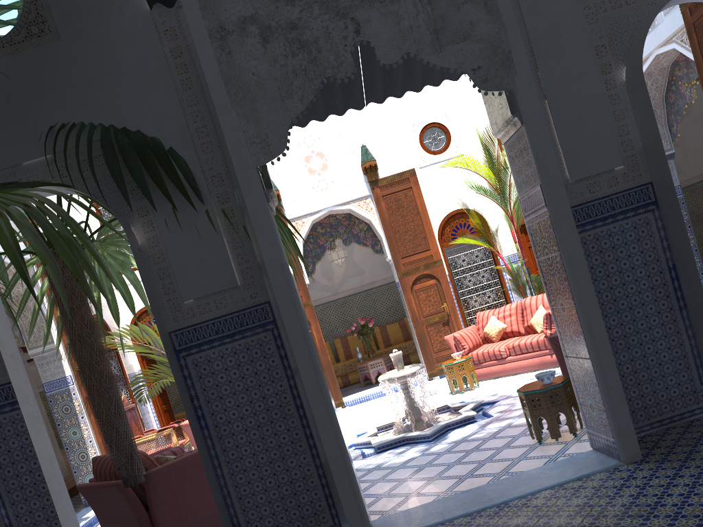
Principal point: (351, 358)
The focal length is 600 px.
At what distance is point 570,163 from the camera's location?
8.90 feet

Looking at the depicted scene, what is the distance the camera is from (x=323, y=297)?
9604 millimetres

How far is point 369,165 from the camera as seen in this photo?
23.5ft

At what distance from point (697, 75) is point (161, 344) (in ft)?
17.5

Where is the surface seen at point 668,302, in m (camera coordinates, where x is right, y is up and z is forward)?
(1.46, 0.26, 2.77)

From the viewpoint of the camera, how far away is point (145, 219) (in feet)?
8.71

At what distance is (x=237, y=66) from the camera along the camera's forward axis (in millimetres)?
2354

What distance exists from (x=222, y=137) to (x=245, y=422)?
127cm

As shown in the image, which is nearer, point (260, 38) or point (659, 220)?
point (260, 38)

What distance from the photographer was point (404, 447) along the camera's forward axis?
4439 mm

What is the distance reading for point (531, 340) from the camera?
228 inches

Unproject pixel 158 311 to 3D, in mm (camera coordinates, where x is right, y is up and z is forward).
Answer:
(-845, 207, 2631)

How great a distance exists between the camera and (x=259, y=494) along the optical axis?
8.97ft

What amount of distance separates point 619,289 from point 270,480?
5.97 ft

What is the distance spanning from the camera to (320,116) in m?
3.34

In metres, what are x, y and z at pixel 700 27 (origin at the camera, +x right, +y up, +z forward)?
(2.51, 2.38, 4.32)

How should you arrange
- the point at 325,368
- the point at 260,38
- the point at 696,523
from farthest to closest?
the point at 325,368 > the point at 260,38 > the point at 696,523

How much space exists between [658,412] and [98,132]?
2.82 metres

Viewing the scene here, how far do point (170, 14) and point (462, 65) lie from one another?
4.24 ft

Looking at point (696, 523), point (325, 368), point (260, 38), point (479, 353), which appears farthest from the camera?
point (325, 368)

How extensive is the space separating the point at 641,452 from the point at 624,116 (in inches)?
59.2

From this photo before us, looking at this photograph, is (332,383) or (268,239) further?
(332,383)
